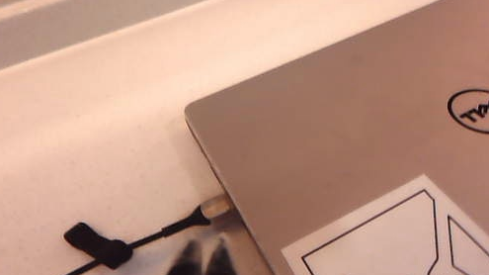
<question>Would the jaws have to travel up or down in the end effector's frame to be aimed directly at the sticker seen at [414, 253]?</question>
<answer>Down</answer>
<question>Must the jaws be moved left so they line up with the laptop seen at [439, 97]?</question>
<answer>No</answer>
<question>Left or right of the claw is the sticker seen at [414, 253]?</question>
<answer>Right</answer>
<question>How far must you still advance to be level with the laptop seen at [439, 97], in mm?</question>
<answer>186 millimeters</answer>
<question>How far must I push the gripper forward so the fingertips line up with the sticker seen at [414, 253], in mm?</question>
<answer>83 millimeters</answer>
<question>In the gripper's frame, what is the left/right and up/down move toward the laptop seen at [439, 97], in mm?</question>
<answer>Right: 131 millimeters, down: 75 millimeters</answer>
